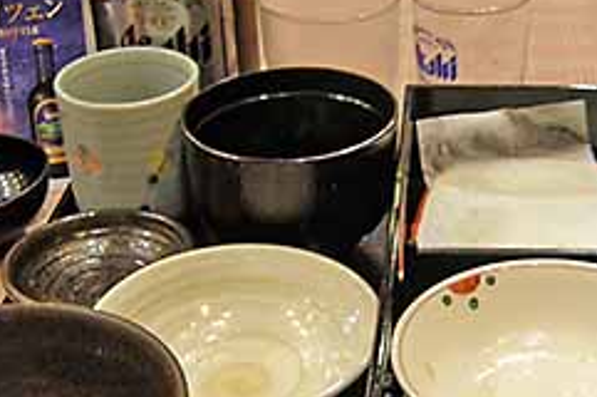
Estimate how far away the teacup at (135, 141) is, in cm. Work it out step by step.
Opposite edges: (128, 46), (128, 209)
True size ≈ 7.8 cm
Size in pixels = 209 − 46 = 163 px
Focal length ≈ 1190 px
Distance = focal length × true size ÷ size in pixels = 1190 × 7.8 ÷ 163 = 56.9 cm
